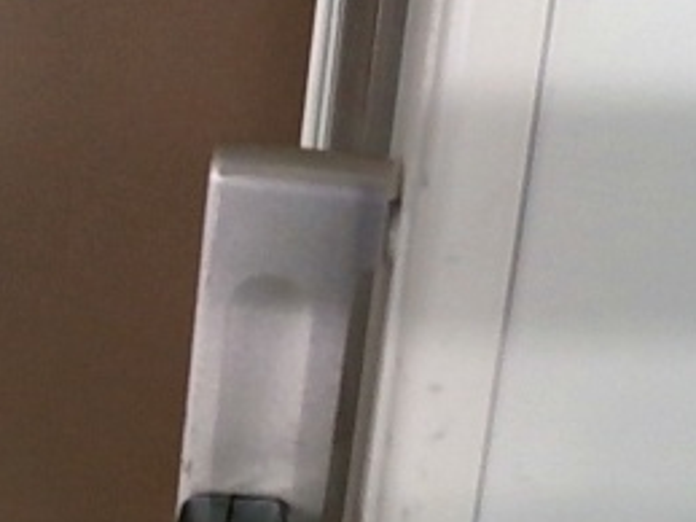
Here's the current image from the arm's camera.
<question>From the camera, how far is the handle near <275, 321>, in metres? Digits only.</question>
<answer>0.148</answer>
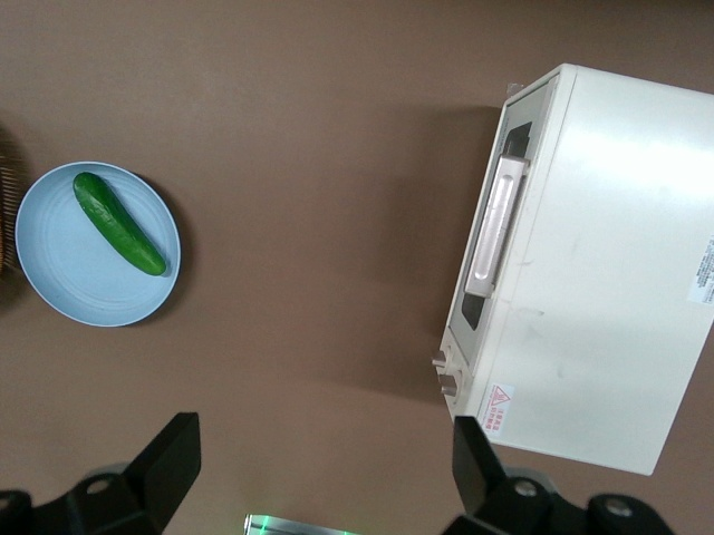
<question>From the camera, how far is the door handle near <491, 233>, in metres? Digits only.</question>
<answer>0.402</answer>
